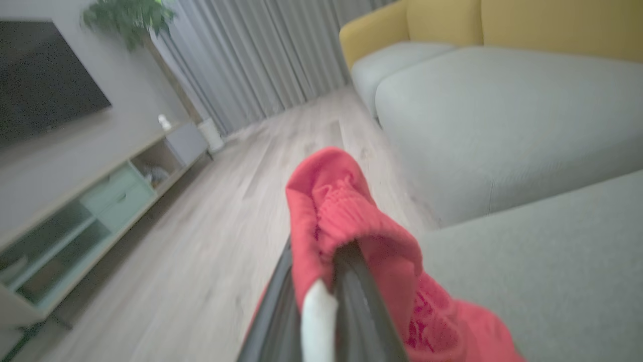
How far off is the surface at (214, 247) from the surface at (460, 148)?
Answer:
48.1 in
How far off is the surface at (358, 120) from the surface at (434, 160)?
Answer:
56.7 in
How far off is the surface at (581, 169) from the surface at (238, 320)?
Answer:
39.8 in
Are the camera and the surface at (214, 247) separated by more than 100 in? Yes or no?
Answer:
no
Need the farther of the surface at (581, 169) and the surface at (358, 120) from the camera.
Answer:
the surface at (358, 120)
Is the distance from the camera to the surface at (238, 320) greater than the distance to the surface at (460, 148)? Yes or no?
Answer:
yes
